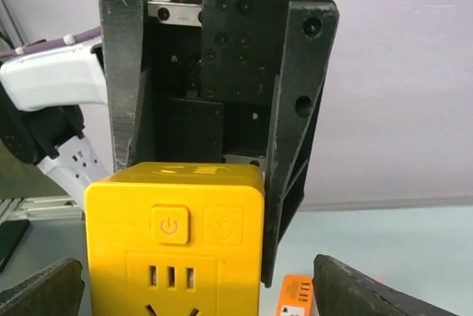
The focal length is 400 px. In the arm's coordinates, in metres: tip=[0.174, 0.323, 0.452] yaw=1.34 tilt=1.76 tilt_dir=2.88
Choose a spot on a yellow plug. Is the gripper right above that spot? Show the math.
Yellow plug: at (173, 212)
Going straight down, the gripper lands at: (196, 264)
Error right in the picture ≈ -0.001 m
Error up in the picture ≈ -0.008 m, ignoring height (the point only appears above the landing spot because of the viewpoint)
Picture right, in the arm's axes = (cos(yaw), sin(yaw)) = (cos(1.34), sin(1.34)) = (0.229, 0.973)
Picture up, in the arm's axes = (-sin(yaw), cos(yaw)) = (-0.973, 0.229)
Move = error right · picture right + error up · picture up = -0.001 · (0.229, 0.973) + (-0.008) · (-0.973, 0.229) = (0.008, -0.003) m
Target = tip + move = (0.174, 0.323) + (0.008, -0.003) = (0.182, 0.320) m
Length of the move = √(0.008² + (-0.003)²) = 0.009 m
Lined up (within 0.02 m)? 0.009 < 0.02, so yes
